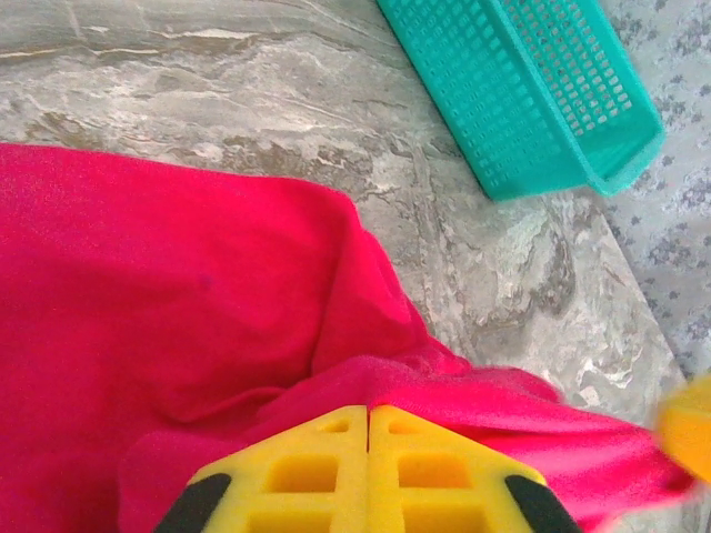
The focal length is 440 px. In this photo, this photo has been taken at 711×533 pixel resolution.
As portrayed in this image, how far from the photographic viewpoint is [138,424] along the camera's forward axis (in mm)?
182

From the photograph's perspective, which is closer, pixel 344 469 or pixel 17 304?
pixel 344 469

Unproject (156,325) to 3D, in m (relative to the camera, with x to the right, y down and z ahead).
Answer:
(-0.089, 0.026, 0.189)

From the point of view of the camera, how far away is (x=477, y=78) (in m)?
0.36

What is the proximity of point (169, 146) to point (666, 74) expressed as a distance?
58.5 centimetres

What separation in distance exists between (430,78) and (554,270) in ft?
0.76

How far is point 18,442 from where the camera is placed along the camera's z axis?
15.9 centimetres

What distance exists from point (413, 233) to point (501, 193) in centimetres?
11.6

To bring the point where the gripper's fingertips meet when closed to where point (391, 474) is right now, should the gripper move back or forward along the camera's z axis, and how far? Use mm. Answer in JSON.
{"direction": "back", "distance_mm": 29}

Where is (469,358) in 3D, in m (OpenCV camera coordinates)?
(0.084, 0.070, 0.337)

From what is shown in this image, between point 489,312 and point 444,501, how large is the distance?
326 millimetres

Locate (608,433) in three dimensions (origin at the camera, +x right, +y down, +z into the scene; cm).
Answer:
(7.4, 5.0, 13.0)

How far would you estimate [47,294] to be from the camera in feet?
0.56

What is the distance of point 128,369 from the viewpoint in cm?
18.3

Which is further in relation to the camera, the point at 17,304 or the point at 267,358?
the point at 267,358

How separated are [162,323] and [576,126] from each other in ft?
1.72

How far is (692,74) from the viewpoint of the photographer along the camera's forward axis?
0.51 metres

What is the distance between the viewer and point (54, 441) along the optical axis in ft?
0.54

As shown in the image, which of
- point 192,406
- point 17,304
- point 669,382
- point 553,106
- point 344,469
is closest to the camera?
point 344,469

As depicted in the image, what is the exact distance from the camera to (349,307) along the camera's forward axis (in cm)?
23.2

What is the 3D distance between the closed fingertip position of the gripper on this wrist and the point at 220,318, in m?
0.13

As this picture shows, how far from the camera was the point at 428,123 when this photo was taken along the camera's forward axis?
1.320 feet

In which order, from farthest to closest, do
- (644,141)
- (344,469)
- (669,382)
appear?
(669,382) > (644,141) > (344,469)

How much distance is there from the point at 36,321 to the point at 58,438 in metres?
0.05

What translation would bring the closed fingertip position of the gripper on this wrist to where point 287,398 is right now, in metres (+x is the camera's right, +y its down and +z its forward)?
(-0.035, 0.025, 0.106)

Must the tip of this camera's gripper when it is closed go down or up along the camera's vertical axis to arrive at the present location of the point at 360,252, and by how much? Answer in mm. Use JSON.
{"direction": "up", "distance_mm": 43}

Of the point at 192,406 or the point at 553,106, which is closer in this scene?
the point at 192,406
